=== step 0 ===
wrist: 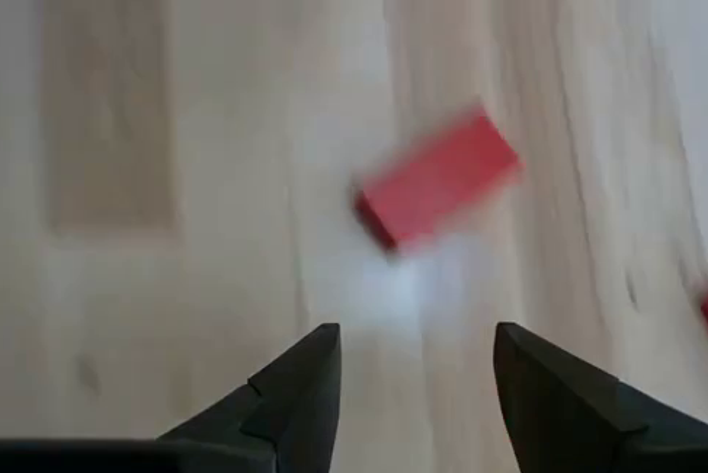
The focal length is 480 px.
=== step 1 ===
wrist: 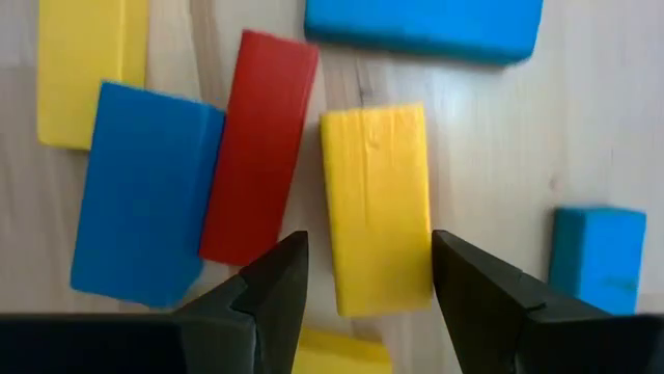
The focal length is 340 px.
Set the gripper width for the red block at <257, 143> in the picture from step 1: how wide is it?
about 2.4 cm
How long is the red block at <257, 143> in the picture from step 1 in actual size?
about 7.3 cm
